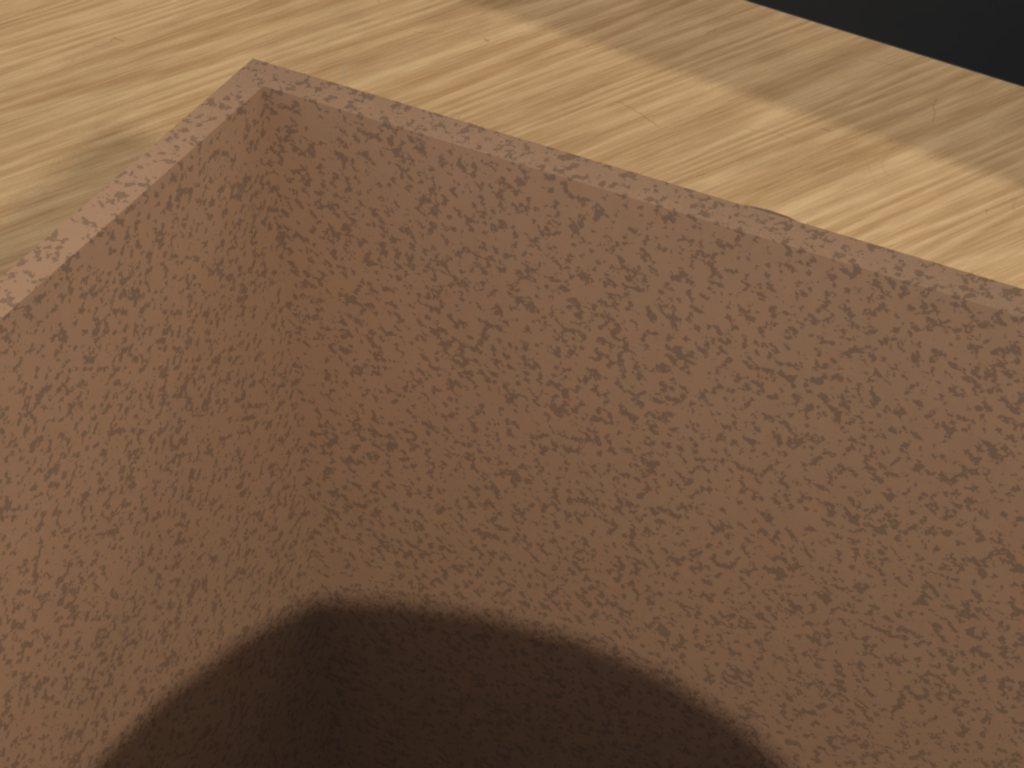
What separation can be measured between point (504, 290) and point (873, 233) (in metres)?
0.350

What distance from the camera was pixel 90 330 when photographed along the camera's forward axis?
0.364 m

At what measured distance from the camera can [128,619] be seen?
0.404 metres

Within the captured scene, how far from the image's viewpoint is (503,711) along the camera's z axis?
1.525 feet

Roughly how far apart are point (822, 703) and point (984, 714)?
3.3 cm

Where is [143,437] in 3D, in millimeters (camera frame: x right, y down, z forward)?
(-65, 9, 389)

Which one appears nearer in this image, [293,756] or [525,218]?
[525,218]

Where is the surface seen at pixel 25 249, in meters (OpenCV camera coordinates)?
(-0.158, -0.044, 0.717)

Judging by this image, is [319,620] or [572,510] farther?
[319,620]

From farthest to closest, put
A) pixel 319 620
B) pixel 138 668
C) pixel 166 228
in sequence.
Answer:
pixel 319 620 > pixel 138 668 > pixel 166 228

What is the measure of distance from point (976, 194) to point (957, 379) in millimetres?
395

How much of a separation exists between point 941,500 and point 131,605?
147mm

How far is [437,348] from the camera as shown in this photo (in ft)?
1.336

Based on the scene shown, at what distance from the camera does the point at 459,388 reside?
0.411 meters

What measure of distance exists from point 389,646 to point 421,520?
4.3 cm

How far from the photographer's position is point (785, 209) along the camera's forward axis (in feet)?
2.386

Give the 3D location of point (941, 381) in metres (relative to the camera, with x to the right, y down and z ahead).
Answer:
(0.068, 0.000, 0.353)

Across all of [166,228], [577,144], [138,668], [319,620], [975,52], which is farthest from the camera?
[577,144]

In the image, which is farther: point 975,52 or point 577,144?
point 577,144

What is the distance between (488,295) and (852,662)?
0.094 m

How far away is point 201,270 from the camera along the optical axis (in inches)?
15.33

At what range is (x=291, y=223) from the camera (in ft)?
1.334

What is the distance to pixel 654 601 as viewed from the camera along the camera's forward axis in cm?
42.0
